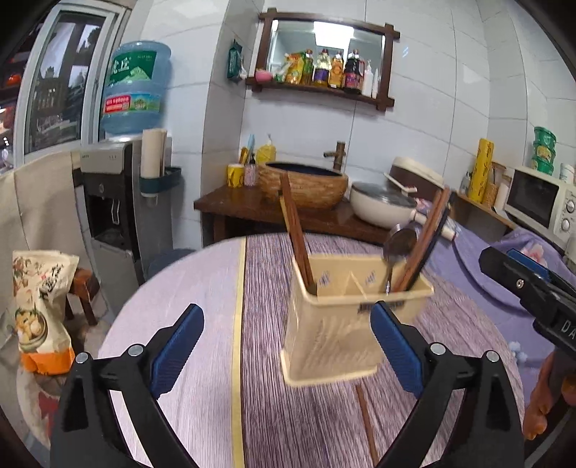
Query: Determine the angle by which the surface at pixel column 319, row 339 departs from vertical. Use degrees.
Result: Roughly 2 degrees.
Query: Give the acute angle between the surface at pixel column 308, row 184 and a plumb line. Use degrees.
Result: Roughly 2 degrees.
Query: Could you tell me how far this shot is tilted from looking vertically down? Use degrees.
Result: Roughly 65 degrees.
